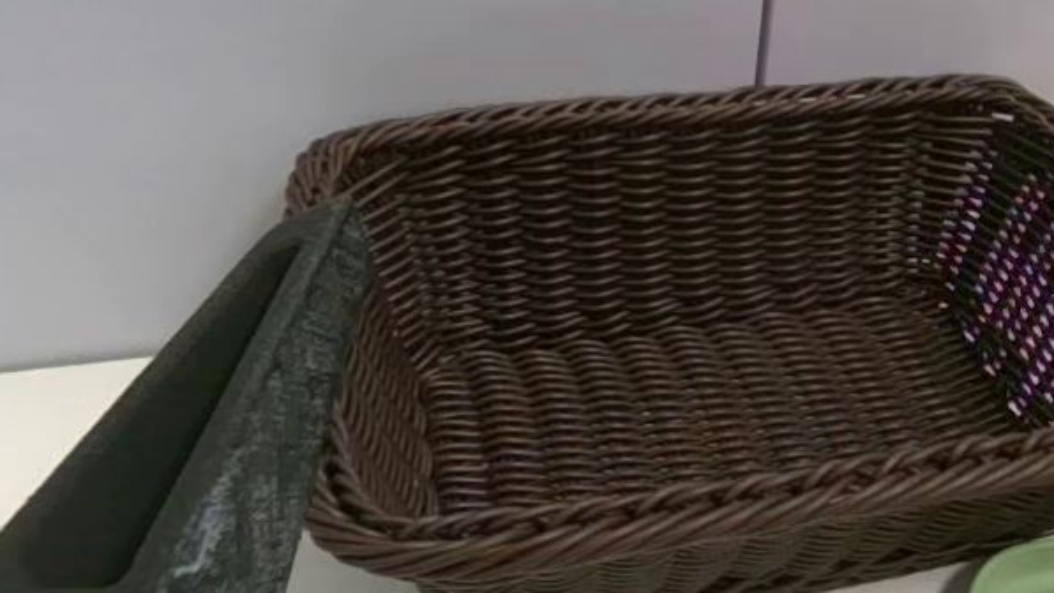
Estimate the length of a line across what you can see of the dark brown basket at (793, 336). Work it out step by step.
Actual span ≈ 18.8 cm
Edge pixels: (731, 93), (798, 591)
Apparent span = √((798 - 731)² + (591 - 93)²) = 502 px
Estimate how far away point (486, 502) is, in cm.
40.2
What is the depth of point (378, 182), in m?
0.42
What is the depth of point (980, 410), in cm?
45.5
